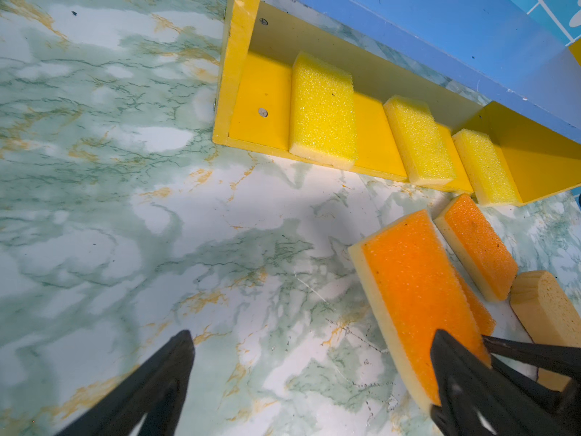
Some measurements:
Question: Which of these two is further from the camera: the spot at pixel (314, 238), the spot at pixel (393, 106)?
Answer: spot at pixel (393, 106)

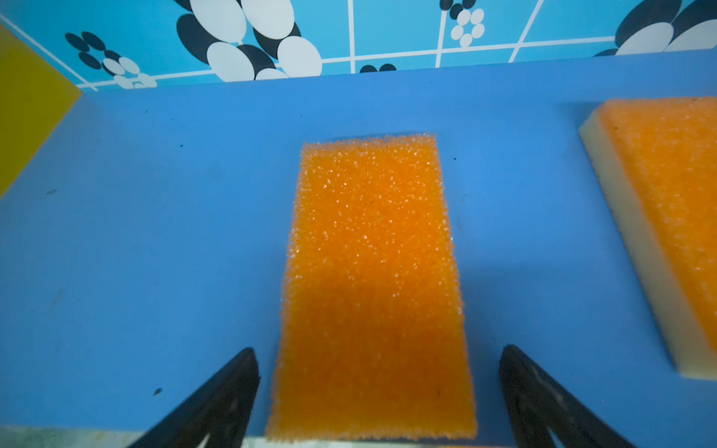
Question: Which of these two is further from the camera: the spot at pixel (439, 359), the spot at pixel (201, 273)?
Answer: spot at pixel (201, 273)

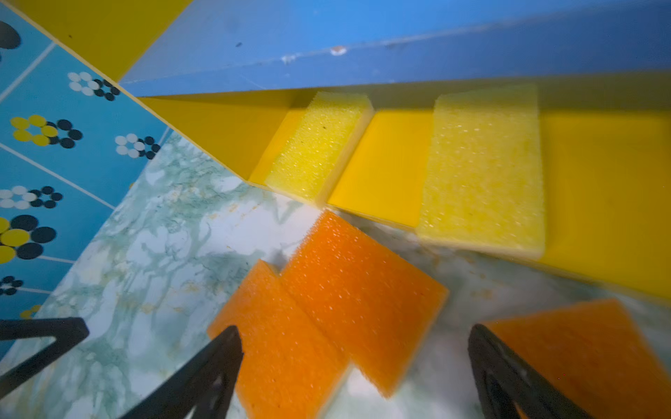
Question: Which of these two is further from the camera: the spot at pixel (595, 360), the spot at pixel (358, 208)?
Answer: spot at pixel (358, 208)

